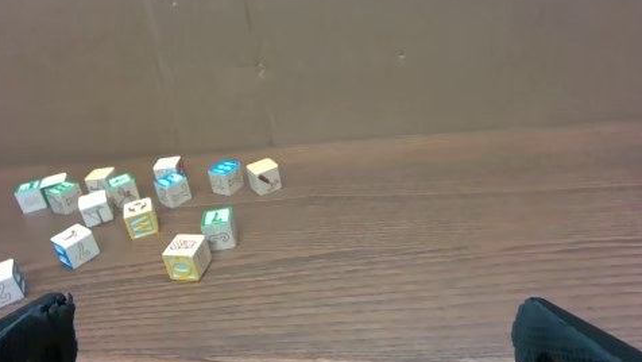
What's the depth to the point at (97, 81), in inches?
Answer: 25.2 inches from the camera.
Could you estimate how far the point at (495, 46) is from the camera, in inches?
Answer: I'd estimate 21.8 inches.
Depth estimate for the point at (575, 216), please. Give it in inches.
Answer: Around 16.3 inches.
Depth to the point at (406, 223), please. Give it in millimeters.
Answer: I'd say 438 millimeters.
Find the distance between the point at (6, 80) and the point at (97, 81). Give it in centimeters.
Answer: Best guess: 16.7 centimeters.
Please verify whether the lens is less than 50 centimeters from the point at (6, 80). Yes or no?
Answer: no
